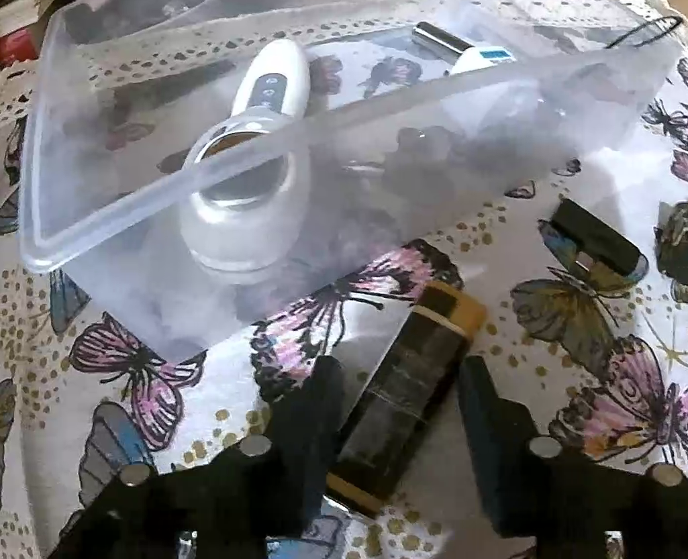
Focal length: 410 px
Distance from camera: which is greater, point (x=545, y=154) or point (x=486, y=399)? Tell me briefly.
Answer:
Farther: point (x=545, y=154)
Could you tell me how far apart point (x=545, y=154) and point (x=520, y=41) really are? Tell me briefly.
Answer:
About 119 mm apart.
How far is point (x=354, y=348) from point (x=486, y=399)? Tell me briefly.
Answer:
Around 49 mm.
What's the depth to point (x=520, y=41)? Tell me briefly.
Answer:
That's 214 mm.
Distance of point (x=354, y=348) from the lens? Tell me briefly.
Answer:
130 mm.
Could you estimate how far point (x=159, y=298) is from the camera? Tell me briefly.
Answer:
95 mm.
